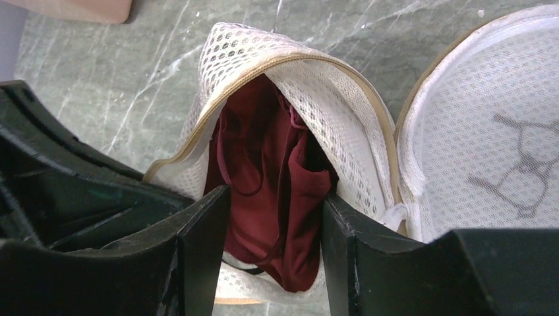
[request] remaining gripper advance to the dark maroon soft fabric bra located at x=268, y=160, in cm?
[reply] 1.5 cm.
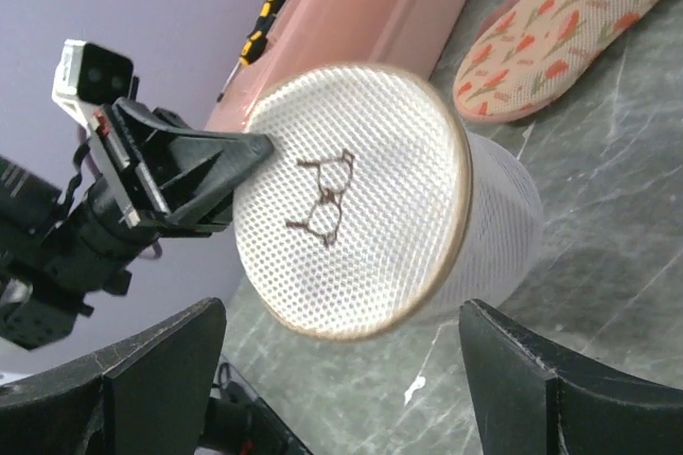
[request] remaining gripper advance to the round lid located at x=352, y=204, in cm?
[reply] 10.8 cm.
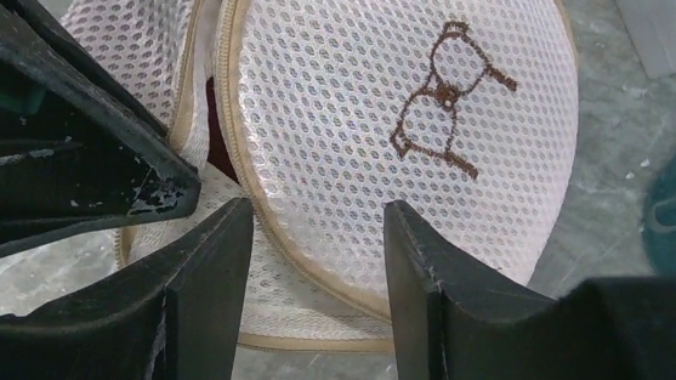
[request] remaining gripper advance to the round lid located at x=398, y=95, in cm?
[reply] 4.4 cm.
